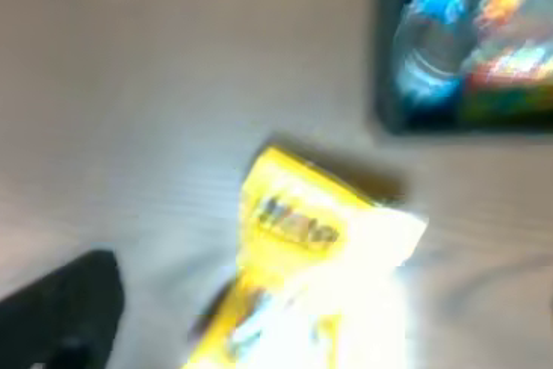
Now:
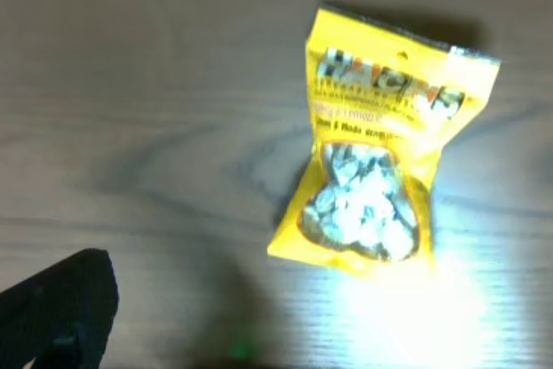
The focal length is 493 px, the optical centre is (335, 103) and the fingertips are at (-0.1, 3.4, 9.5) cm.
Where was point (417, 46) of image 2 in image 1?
[349, 195]
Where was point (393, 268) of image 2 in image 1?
out of view
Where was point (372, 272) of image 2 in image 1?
out of view
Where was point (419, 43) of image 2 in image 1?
[351, 192]
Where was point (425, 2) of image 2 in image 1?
[362, 150]
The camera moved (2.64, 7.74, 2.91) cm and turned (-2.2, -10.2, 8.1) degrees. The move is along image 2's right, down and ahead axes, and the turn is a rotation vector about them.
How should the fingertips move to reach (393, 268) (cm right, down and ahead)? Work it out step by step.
In image 1: out of view, so can't triangulate
Depth by eye ≈ 30.2 cm
Right of the camera = (x - centre x) · depth / focal length = (393 - 335) · 30.2 / 493 = 3.6 cm
Down from the camera = (y - centre y) · depth / focal length = (268 - 103) · 30.2 / 493 = 10.1 cm
From the fingertips = (right, down, depth) - fingertips = (3.6, 10.1, 30.2) - (-0.1, 3.4, 9.5) = (3.7, 6.7, 20.7) cm
If I closed now, would that point be between the fingertips? no
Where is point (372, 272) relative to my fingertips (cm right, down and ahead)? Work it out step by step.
In image 1: out of view, so can't triangulate
Depth by eye ≈ 30.7 cm
Right of the camera = (x - centre x) · depth / focal length = (372 - 335) · 30.7 / 493 = 2.3 cm
Down from the camera = (y - centre y) · depth / focal length = (272 - 103) · 30.7 / 493 = 10.5 cm
From the fingertips = (right, down, depth) - fingertips = (2.3, 10.5, 30.7) - (-0.1, 3.4, 9.5) = (2.4, 7.1, 21.2) cm
If I closed now, would that point be between the fingertips? no
